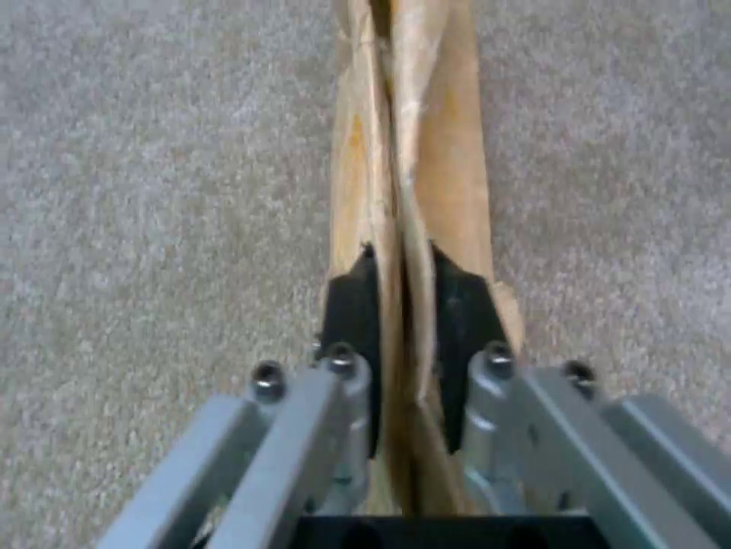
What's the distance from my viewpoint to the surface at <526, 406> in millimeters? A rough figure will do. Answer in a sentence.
In camera coordinates, the surface at <526, 406> has a depth of 77 millimetres.

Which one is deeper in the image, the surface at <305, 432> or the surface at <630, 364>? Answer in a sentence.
Comparing the surface at <305, 432> and the surface at <630, 364>, the more distant object is the surface at <630, 364>.

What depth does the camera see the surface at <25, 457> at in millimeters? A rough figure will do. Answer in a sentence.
The depth of the surface at <25, 457> is 144 millimetres.

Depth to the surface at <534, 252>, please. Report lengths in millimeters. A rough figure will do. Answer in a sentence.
By my estimate, the surface at <534, 252> is 172 millimetres from the camera.

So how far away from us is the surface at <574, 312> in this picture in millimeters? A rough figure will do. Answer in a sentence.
In camera coordinates, the surface at <574, 312> has a depth of 163 millimetres.

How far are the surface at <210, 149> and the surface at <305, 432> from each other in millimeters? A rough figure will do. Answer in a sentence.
The distance of the surface at <210, 149> from the surface at <305, 432> is about 156 millimetres.

